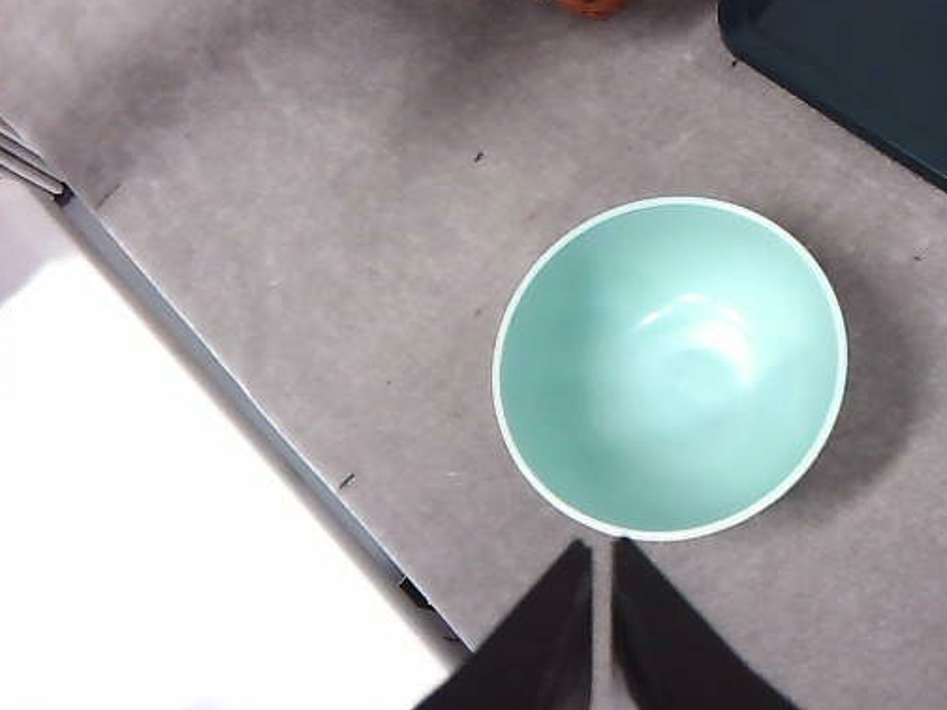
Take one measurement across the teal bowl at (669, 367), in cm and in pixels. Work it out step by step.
Physical span ≈ 11.5 cm
Opposite edges: (495, 370), (846, 370)
Span in pixels = 846 - 495 = 351 px
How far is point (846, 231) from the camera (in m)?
0.337
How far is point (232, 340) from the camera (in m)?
0.403
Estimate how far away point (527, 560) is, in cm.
33.5
